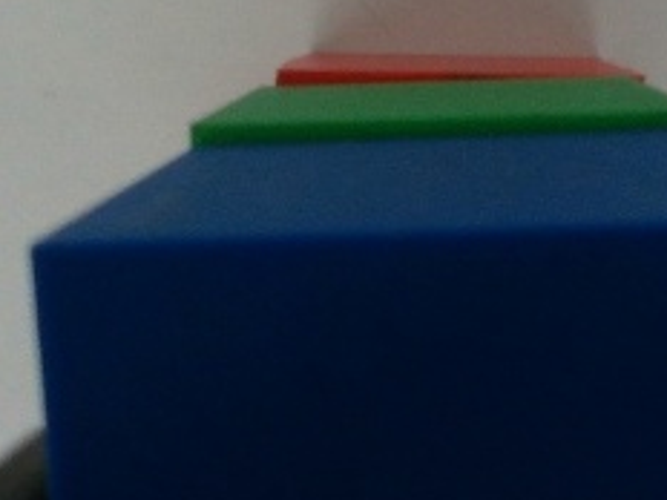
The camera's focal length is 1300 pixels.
**200 mm: is the point at <274, 176> farther than that from the camera? Reply YES or NO.**
NO

**Which is farther away in this picture, the blue cube seen at <455, 469> or the point at <642, 145>?**
the point at <642, 145>

**Which is the more distant of the point at <493, 170> and the point at <125, 326>?**
the point at <493, 170>

**Measure the straight-line distance from the blue cube seen at <455, 469> to the point at <493, 170>. No need to be exact.**
about 36 mm

**How much more distant than the point at <633, 245> is the point at <214, 96>? No need to be exact.**
about 123 mm

**In this picture, how far from the camera is the point at <470, 4>? No need to be exact.**
about 209 mm

